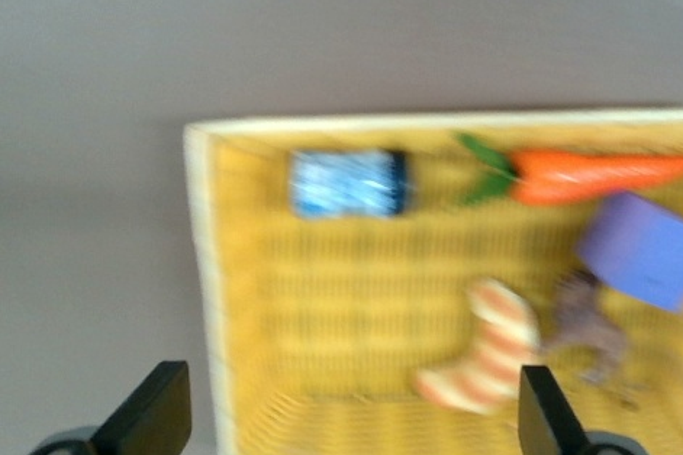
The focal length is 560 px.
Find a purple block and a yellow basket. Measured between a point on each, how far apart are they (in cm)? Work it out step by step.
Purple block: at (648, 248), depth: about 38.5 cm
Yellow basket: at (335, 302), depth: about 44.4 cm
Offset across the image: about 22.8 cm
Depth offset = 44.4 - 38.5 = 5.9 cm
Distance = sqrt(offset across the image^2 + depth offset^2) = sqrt(22.8^2 + 5.9^2) = 23.6 cm
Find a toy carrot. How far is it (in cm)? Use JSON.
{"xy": [599, 173], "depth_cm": 39.9}
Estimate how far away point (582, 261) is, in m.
0.45
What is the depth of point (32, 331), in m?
0.43
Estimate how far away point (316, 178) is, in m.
0.36
